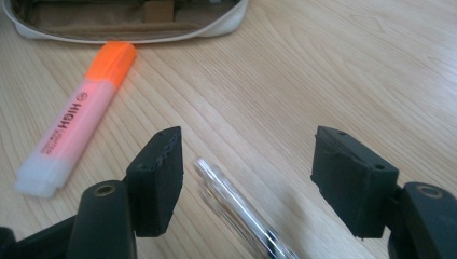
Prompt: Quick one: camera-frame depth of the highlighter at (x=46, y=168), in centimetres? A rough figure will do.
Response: Roughly 13 cm.

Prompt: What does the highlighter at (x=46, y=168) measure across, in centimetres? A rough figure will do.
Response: Roughly 2 cm.

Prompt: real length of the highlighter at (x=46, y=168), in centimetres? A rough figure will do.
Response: Roughly 12 cm.

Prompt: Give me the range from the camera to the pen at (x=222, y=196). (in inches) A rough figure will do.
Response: Roughly 5 in.

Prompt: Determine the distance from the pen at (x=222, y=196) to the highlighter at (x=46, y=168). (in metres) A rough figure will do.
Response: Roughly 0.10 m.

